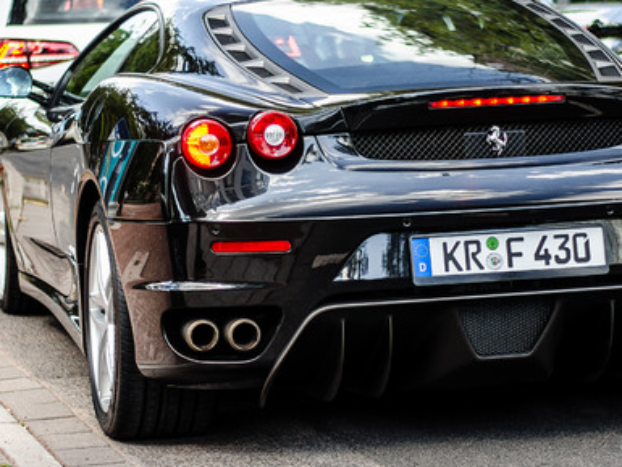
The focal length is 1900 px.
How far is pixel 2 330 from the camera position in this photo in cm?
777

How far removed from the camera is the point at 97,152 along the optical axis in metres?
5.95

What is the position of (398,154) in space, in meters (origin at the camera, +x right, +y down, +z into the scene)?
(0.25, -0.22, 5.39)

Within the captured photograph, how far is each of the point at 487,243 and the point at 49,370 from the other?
7.24 ft

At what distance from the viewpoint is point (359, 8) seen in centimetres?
625

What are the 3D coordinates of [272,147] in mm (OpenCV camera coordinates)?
(-108, -239, 5311)

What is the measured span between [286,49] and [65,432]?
1.36m

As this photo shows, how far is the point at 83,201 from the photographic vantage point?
615 centimetres

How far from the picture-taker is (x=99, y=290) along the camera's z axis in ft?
19.7

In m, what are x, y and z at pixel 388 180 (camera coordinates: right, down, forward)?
(0.22, -0.15, 5.30)

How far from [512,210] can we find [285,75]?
0.84 metres

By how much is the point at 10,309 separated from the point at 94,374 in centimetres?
215

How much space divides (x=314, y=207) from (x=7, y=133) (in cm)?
269

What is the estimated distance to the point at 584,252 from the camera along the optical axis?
17.7 ft

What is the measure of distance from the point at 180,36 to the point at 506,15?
1.12 metres

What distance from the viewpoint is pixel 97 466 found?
5.43 meters

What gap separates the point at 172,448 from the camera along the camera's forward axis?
570cm

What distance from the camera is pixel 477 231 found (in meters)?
5.34
